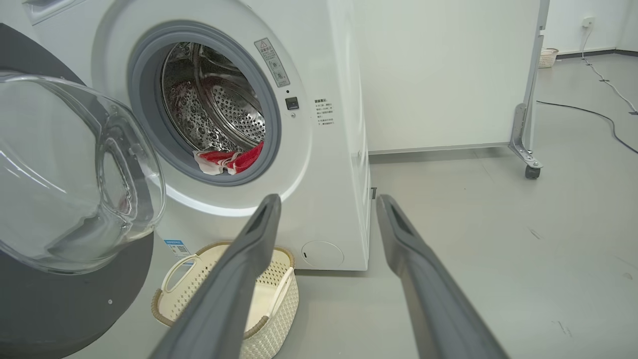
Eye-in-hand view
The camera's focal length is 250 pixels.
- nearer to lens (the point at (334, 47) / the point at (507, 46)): The point at (334, 47)
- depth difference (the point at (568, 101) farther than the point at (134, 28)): 93.8 centimeters
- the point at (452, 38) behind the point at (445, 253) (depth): 14.4 centimeters
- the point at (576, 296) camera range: 48.3 centimeters
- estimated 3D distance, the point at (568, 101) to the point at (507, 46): 103.2 centimeters
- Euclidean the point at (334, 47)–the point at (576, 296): 68.9 centimeters
